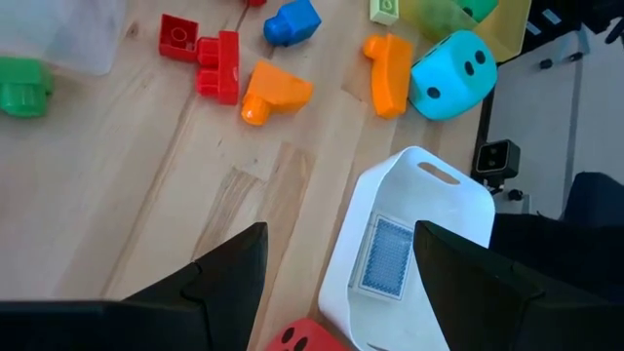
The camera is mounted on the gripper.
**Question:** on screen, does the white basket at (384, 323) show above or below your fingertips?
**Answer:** Below.

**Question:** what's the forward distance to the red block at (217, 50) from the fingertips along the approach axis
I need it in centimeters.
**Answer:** 22.8 cm.

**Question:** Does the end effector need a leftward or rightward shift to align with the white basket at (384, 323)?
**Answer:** Right.

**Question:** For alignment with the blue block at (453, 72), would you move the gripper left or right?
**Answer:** Right.

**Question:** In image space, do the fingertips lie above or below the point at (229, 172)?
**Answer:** Below.

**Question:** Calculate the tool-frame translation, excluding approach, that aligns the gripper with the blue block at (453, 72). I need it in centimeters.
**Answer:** 14.7 cm to the right / 4.7 cm up.

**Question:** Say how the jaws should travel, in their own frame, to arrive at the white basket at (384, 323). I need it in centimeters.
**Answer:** 6.7 cm to the right / 21.5 cm down / 17.7 cm forward.

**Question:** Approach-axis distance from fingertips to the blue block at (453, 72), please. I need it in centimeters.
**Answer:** 28.1 cm.

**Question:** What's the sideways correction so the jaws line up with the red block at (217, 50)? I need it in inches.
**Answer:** 4.1 in to the left.

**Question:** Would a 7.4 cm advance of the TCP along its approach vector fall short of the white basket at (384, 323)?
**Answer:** Yes.

